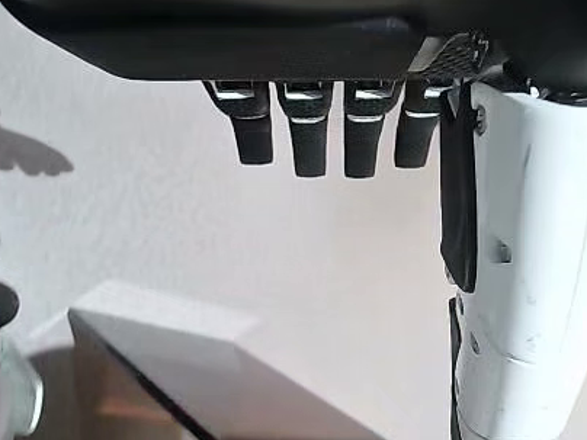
> What's the camera depth reading for the spot at (427, 420)? Round it.
Roughly 103 cm.
> How far off is the spot at (6, 282) from the spot at (12, 243)? Round it.
Looks like 4 cm.
> depth of the spot at (176, 218)
Round it.
It's roughly 63 cm from the lens.
> Tell me the distance between the spot at (125, 125) and the spot at (427, 420). Round it.
87 cm
